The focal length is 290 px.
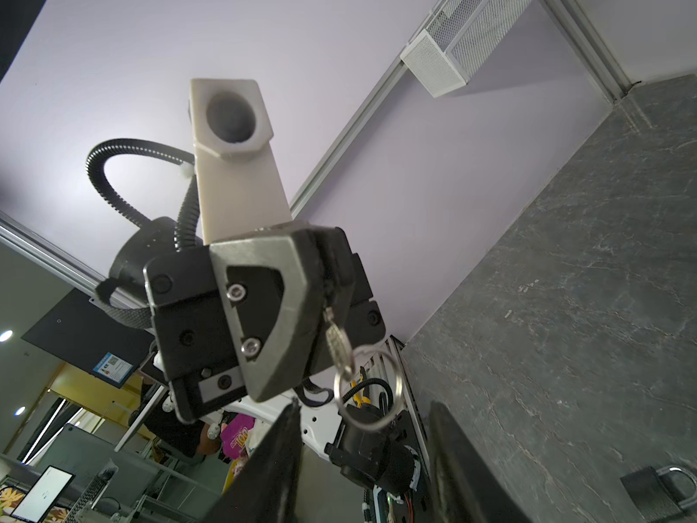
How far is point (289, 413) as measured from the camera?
0.297 feet

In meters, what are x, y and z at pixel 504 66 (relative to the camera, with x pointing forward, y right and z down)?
(0.579, 0.324, -0.379)

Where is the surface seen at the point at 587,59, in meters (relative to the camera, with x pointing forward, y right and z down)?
(0.571, 0.500, -0.395)

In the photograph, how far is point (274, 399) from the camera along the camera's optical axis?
0.418 metres

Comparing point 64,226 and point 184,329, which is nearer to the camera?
point 184,329

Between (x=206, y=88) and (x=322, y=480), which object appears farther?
(x=322, y=480)

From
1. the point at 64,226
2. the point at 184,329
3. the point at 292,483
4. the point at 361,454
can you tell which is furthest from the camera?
the point at 64,226

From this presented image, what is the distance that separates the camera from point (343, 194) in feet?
2.079

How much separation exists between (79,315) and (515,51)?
115.3cm

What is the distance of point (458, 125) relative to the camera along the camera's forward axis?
0.603 meters

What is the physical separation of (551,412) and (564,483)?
0.069m

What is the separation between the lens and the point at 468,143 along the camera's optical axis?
612 millimetres

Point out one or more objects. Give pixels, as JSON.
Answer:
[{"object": "key", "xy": [336, 340]}]

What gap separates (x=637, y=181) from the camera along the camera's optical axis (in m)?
0.421

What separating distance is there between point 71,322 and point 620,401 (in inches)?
41.91

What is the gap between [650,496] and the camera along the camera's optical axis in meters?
0.240

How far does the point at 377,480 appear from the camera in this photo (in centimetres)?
39.4

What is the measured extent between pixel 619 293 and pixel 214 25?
77.4 centimetres
